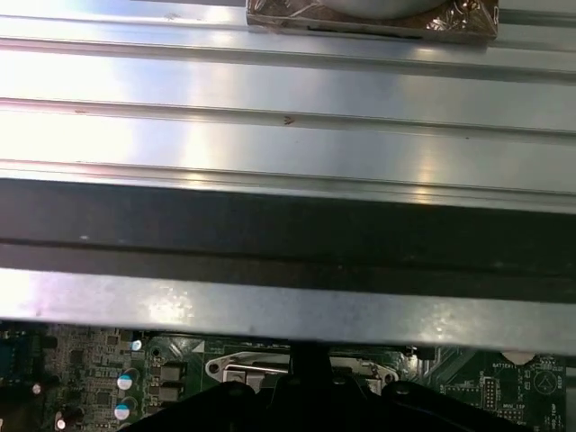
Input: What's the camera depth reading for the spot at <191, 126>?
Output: around 22.9 centimetres
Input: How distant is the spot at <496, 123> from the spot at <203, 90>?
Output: around 18.9 centimetres
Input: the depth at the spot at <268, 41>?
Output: around 23.0 centimetres
